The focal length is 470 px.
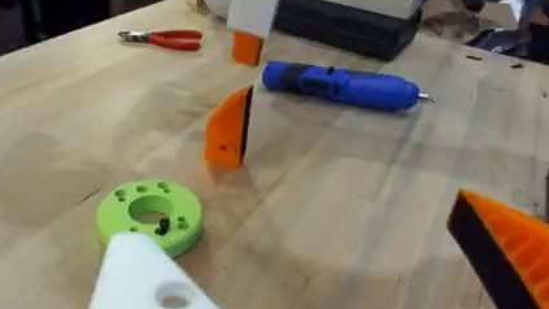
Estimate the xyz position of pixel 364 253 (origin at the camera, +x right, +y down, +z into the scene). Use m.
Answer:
(0.077, 0.086, 0.415)

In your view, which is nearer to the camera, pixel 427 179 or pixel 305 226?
pixel 305 226

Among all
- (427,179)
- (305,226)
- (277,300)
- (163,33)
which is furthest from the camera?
(163,33)

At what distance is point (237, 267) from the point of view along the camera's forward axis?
14.86 inches

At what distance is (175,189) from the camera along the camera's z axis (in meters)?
0.42

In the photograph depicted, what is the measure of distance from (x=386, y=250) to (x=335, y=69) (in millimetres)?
296

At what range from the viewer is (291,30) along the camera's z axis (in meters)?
0.86

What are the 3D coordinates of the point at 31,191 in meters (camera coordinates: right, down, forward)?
(-0.224, 0.033, 0.420)

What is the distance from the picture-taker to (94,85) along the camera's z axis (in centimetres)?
61.0

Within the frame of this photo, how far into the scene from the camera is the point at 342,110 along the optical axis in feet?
2.10

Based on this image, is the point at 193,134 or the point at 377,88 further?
the point at 377,88

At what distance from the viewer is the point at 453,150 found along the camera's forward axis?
58.9 centimetres

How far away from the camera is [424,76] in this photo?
774 millimetres

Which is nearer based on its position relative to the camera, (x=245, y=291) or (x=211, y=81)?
(x=245, y=291)

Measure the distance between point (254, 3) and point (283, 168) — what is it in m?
0.20

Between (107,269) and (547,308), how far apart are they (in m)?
0.15

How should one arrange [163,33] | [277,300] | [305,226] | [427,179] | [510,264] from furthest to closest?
[163,33] > [427,179] > [305,226] > [277,300] > [510,264]

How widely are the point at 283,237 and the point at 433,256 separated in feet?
0.43

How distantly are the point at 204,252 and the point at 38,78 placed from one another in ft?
1.24

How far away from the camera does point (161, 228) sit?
0.37 metres

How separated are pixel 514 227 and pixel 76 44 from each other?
2.242 feet

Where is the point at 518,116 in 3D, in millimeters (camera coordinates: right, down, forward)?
(335, -51, 691)

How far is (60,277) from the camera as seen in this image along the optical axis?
0.34m
